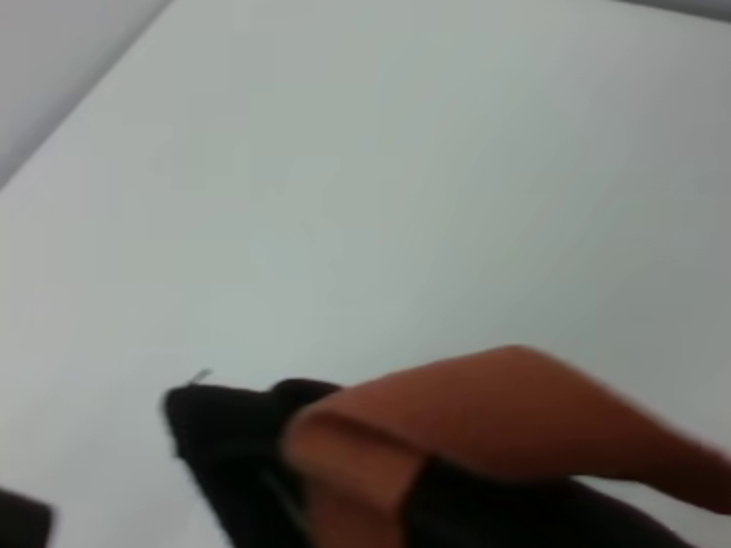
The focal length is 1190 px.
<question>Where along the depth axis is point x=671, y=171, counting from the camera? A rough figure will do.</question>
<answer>About 19 in.</answer>
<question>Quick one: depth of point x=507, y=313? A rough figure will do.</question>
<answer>About 19 in.</answer>
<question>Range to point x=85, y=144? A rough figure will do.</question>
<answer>About 28 in.</answer>
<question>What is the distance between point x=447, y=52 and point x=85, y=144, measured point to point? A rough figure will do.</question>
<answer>About 9 in.</answer>
